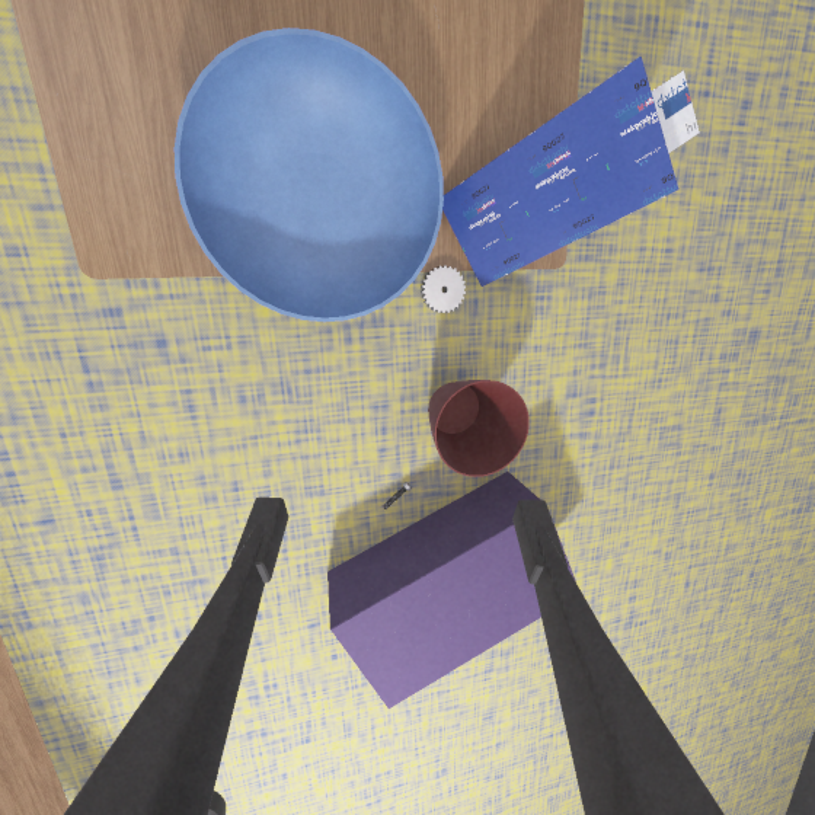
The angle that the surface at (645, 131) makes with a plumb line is 47 deg.
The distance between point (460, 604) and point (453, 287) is 29 cm.
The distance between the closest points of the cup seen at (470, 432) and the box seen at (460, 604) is 5 cm.
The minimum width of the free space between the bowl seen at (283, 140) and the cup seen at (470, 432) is 9 cm.
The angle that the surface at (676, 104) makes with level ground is 0 deg.
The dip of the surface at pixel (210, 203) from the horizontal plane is 51 deg.
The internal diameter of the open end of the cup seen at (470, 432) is 8 cm.
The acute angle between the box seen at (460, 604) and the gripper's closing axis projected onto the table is 26 deg.
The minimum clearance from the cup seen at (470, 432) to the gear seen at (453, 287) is 6 cm.
